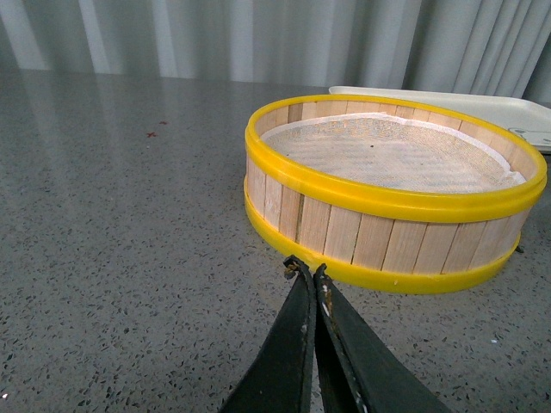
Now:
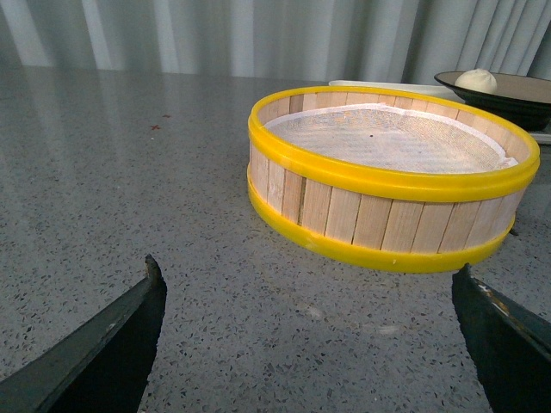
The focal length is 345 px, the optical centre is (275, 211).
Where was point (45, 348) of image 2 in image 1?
[25, 378]
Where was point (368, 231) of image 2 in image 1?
[368, 250]
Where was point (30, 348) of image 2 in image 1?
[10, 379]
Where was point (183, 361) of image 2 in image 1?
[172, 394]
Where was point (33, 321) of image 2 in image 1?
[14, 348]
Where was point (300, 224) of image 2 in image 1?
[297, 242]
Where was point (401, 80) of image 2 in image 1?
[403, 85]
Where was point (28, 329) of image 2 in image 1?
[9, 356]
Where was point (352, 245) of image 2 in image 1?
[352, 265]
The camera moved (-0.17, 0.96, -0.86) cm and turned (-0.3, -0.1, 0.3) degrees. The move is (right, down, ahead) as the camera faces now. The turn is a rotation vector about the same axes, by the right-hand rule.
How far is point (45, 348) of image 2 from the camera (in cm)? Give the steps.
Match in image 1: (25, 378)
Lens distortion: small
With the camera's turn undone = (25, 378) rotated by (0.3, 0.1, -0.3) degrees = (27, 377)
Shift in y = 377 - 348 = 29 px
Pixels from centre = 377 - 211 = 166 px
Depth = (focal length * move down - pixels from centre * move ahead) / shift = (345 * 0.96 - 166 * (-0.86)) / 29 = (331.2 - (-142.76)) / 29 = 473.96 / 29 = 16.3 cm
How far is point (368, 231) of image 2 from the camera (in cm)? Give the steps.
Match in image 1: (368, 250)
Lens distortion: small
With the camera's turn undone = (368, 250) rotated by (0.3, 0.1, -0.3) degrees = (369, 248)
Shift in y = 248 - 231 = 17 px
Pixels from centre = 248 - 211 = 37 px
Depth = (focal length * move down - pixels from centre * move ahead) / shift = (345 * 0.96 - 37 * (-0.86)) / 17 = (331.2 - (-31.82)) / 17 = 363.02 / 17 = 21.4 cm
